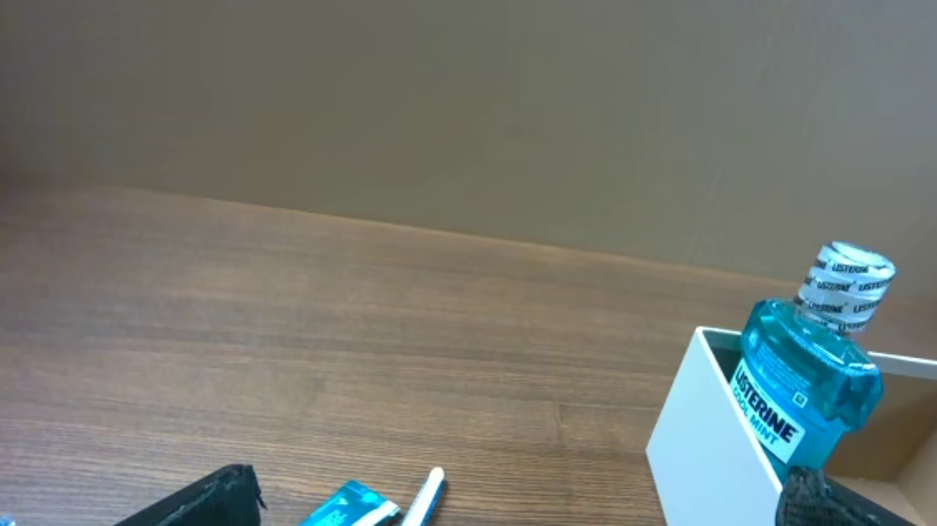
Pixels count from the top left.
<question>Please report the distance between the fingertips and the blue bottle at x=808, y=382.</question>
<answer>~20.4 centimeters</answer>
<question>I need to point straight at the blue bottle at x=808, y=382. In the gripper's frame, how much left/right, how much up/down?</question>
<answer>Right 13.3 centimeters, then down 7.1 centimeters</answer>
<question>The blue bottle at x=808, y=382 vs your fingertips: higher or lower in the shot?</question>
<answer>Higher</answer>
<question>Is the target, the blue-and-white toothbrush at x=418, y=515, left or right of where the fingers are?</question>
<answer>Left</answer>
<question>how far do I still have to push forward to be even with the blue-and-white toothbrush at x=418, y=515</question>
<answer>~12.8 centimeters</answer>
